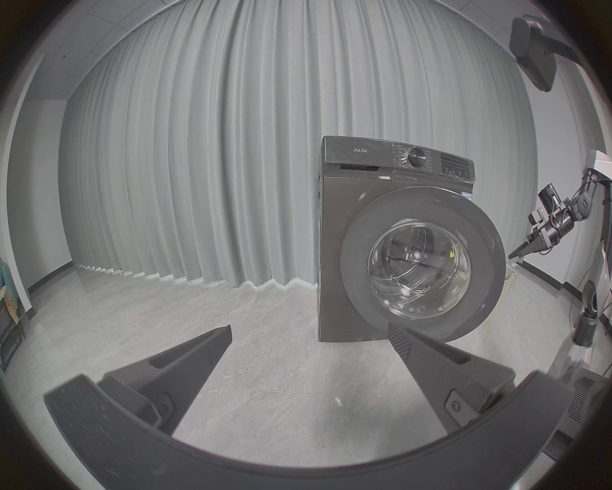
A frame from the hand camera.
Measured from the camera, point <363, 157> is 437 mm away.
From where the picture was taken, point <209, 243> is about 1107 mm away.
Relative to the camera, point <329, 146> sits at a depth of 438 mm.
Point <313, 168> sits 920 mm from the camera.
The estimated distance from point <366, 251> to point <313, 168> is 637 mm.
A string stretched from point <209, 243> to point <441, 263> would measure 1360 mm.
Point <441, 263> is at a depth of 552 mm.
